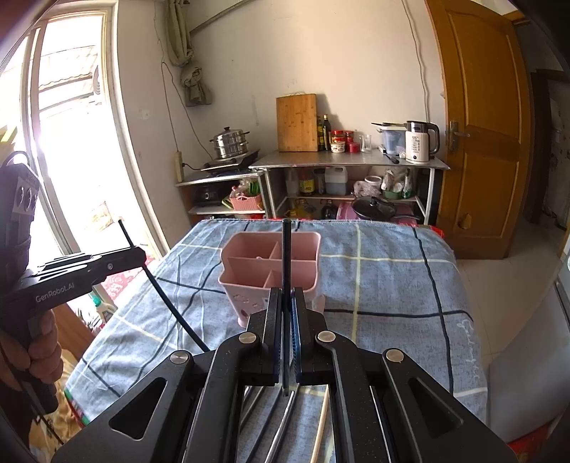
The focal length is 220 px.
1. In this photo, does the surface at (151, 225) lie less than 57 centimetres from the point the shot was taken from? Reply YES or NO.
NO.
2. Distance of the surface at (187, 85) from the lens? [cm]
Approx. 134.8 centimetres.
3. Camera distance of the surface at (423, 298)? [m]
Approx. 0.339 metres.
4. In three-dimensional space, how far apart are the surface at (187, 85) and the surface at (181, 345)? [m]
Approx. 1.878 metres.
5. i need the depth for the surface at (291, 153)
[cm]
Approx. 152.3 centimetres.
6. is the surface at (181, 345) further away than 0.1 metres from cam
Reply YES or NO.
YES.
